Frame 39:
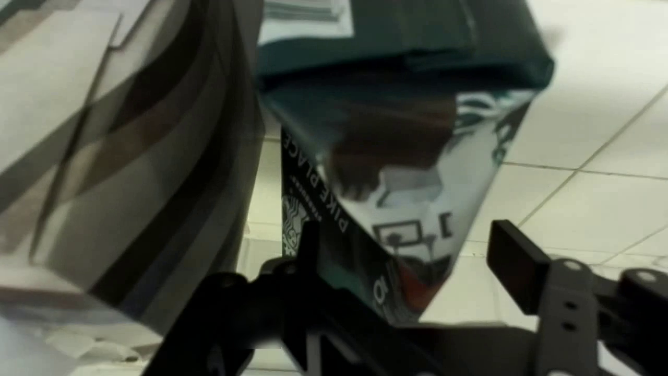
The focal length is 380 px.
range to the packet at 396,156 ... 0.083 m.
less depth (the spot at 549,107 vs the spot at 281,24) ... The spot at 281,24.
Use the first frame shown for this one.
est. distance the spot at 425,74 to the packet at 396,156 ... 0.018 m.
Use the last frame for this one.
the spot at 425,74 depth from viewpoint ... 0.076 m.
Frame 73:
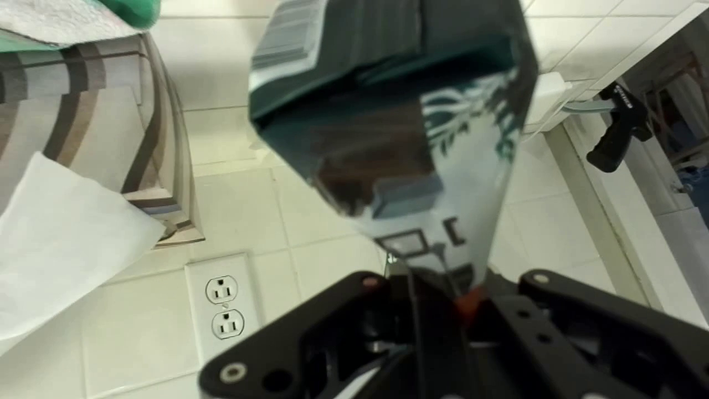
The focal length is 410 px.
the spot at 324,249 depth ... 0.494 m.
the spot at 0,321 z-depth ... 0.162 m.
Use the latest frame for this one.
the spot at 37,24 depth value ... 0.226 m.
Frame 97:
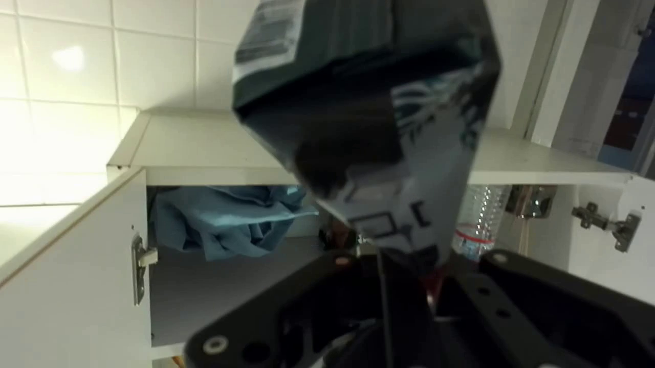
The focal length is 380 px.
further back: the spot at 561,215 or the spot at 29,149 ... The spot at 561,215.
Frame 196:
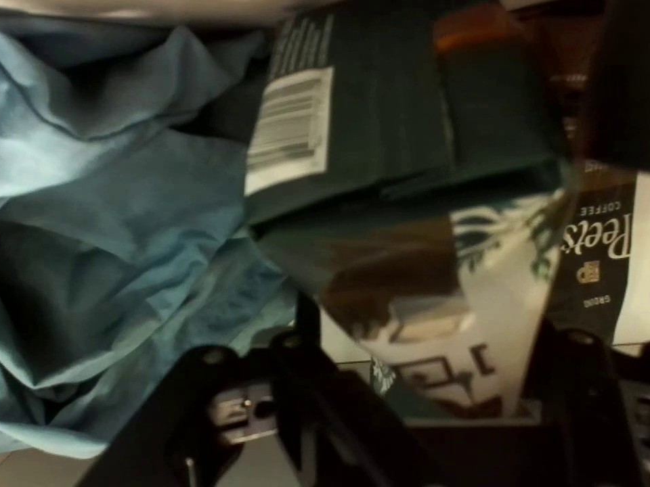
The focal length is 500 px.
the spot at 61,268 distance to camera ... 0.178 m.
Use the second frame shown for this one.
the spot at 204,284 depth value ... 0.443 m.
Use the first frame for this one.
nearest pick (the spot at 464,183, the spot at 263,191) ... The spot at 464,183.
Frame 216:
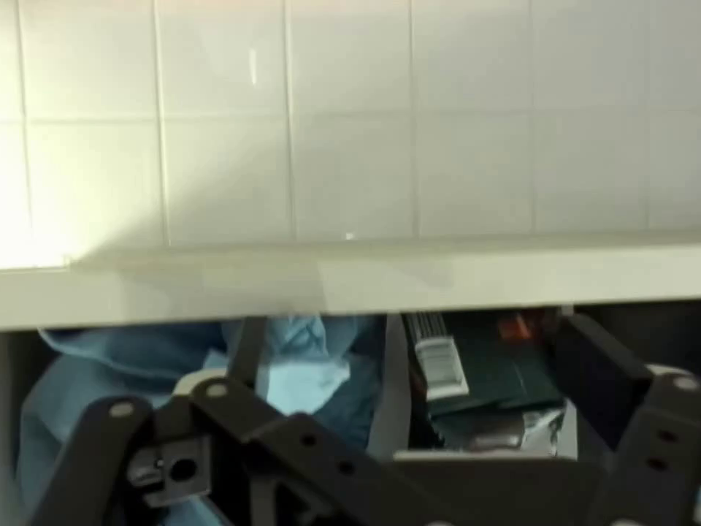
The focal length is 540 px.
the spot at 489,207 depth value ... 0.490 m.
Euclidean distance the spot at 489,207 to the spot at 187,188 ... 0.266 m.
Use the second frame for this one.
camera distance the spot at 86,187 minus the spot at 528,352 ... 0.116 m.
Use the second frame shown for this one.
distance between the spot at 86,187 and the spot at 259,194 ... 0.294 m.
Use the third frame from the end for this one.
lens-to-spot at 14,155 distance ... 0.545 m.
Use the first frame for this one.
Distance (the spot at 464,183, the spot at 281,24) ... 0.053 m.
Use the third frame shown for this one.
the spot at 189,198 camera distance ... 0.440 m.
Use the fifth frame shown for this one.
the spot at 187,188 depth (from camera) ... 0.441 m.
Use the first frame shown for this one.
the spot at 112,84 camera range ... 0.086 m.
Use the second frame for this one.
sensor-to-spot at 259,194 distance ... 0.495 m.
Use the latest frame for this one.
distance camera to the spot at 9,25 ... 0.412 m.
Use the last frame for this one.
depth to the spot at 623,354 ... 0.136 m.
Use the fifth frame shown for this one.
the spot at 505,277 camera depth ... 0.186 m.
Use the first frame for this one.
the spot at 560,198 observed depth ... 0.272 m.
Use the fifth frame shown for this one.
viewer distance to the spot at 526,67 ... 0.488 m.
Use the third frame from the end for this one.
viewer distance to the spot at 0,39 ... 0.489 m.
